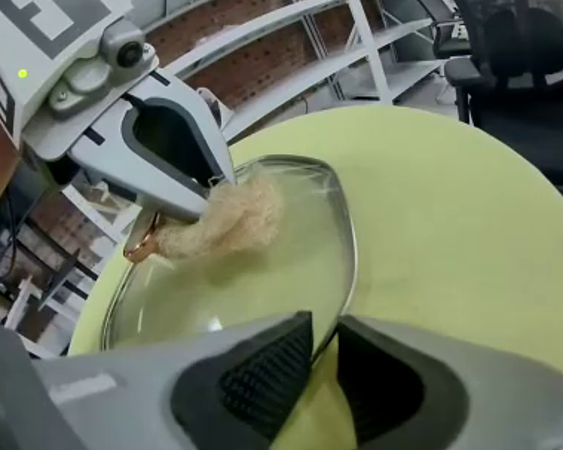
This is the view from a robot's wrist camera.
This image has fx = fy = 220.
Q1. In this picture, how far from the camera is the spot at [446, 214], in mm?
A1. I'd estimate 118 mm.

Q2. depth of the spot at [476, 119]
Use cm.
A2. Roughly 50.0 cm from the viewpoint.

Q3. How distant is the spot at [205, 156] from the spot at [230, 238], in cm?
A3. ~6.1 cm

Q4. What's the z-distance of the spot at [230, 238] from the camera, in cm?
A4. 13.5 cm.

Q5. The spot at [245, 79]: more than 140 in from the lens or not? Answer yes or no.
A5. No

